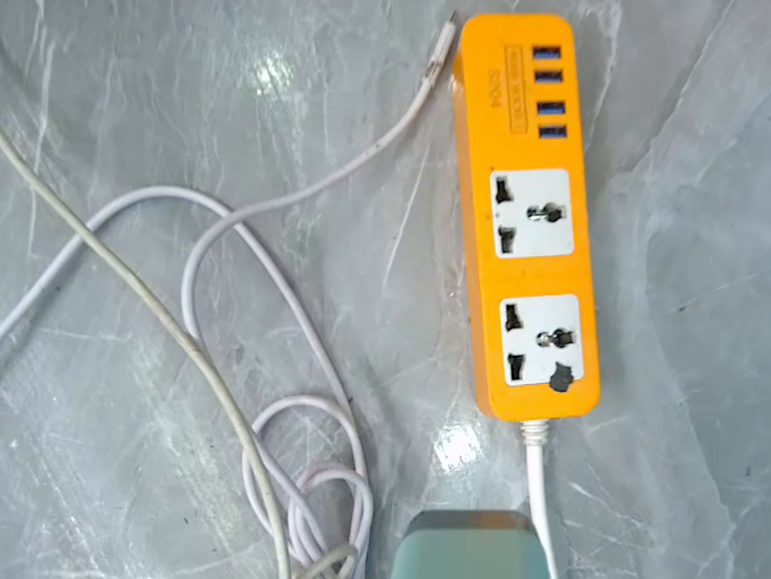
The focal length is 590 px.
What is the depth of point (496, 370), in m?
0.244
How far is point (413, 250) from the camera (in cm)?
26.8
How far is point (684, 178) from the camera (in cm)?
28.9
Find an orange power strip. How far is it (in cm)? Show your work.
Pixel: (515, 62)
Edge pixels: (465, 221), (587, 212)
Size in pixels = sqrt((587 - 465)^2 + (221 - 212)^2) = 122 px
Real size: about 5.3 cm
Depth = focal length * real size / size in pixels = 590 * 5.3 / 122 = 25.6 cm
